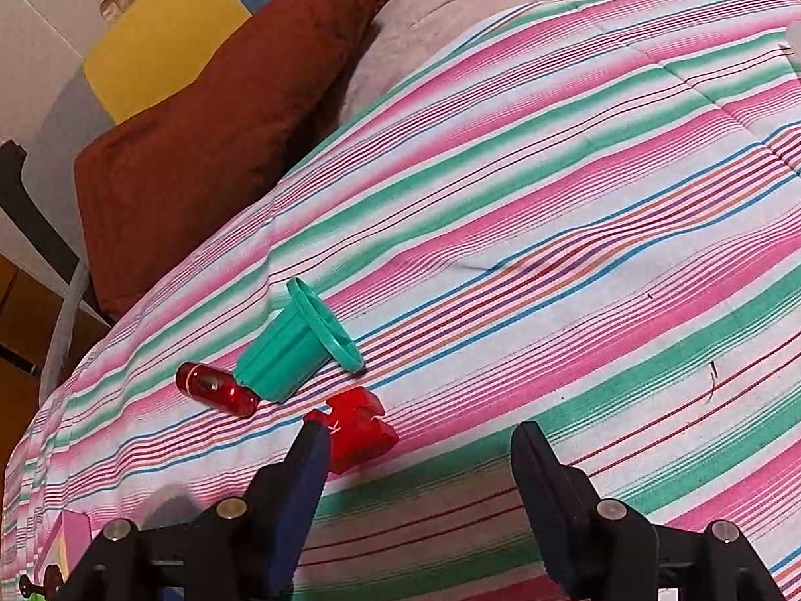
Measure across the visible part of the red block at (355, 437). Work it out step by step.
Real span ≈ 3.4 cm
Edge pixels: (335, 395), (367, 461)
Span in the image = √((367 − 335)² + (461 − 395)²) = 73 px
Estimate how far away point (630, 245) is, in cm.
17.1
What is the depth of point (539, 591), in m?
0.12
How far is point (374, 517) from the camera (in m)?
0.17
